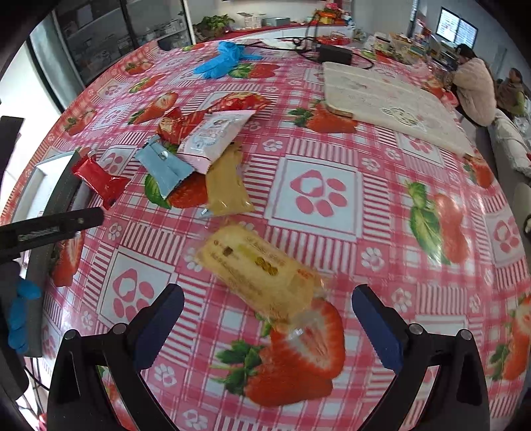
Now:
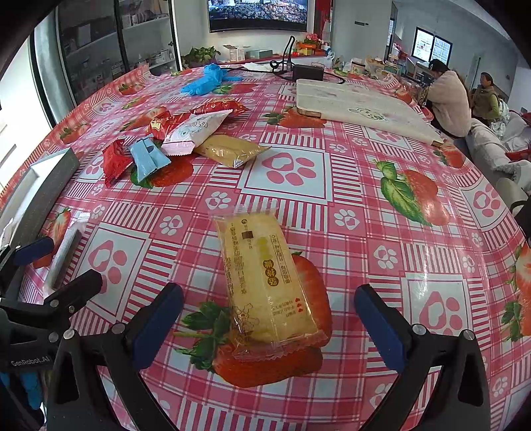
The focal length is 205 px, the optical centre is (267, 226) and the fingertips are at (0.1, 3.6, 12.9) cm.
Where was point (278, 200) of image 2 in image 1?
[307, 235]
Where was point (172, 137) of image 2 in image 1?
[186, 148]
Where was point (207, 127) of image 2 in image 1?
[224, 137]
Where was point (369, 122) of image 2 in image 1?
[403, 127]
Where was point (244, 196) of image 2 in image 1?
[271, 229]
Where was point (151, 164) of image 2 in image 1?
[171, 176]
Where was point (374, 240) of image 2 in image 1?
[395, 282]
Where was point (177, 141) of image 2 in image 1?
[192, 154]
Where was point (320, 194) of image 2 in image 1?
[349, 229]
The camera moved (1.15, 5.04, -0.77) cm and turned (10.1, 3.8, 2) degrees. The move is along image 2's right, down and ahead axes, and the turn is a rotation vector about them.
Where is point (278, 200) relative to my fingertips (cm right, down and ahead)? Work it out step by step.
Match in image 1: (307, 235)
Lens distortion: small
With the camera's turn undone = (307, 235) rotated by (-10.1, -3.8, -2) degrees = (295, 270)
Shift in y = 270 − 200 = 70 px
Pixels from centre = 270 − 226 = 44 px
Depth = (focal length × move down − pixels from centre × move ahead) / shift = (205 × 5.04 − 44 × (-0.77)) / 70 = (1033.2 − (-33.88)) / 70 = 1067.08 / 70 = 15.2 cm
Right of the camera = (x − centre x) × depth / focal length = (278 − 267) × 15.2 / 205 = 0.8 cm
Down from the camera = (y − centre y) × depth / focal length = (200 − 226) × 15.2 / 205 = -1.9 cm
Offset = (right, down, depth) − fingertips = (0.8, -1.9, 15.2) − (0.1, 3.6, 12.9) = (0.7, -5.5, 2.3) cm
Between the fingers? no
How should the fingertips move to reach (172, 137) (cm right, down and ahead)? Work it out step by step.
Match in image 1: (186, 148)
Lens distortion: too large to triangulate
Depth ≈ 17.4 cm
Right of the camera ≈ -9.4 cm
Down from the camera ≈ -8.8 cm
Offset = (right, down, depth) − fingertips = (-9.4, -8.8, 17.4) − (0.1, 3.6, 12.9) = (-9.5, -12.4, 4.5) cm
Between the fingers? no
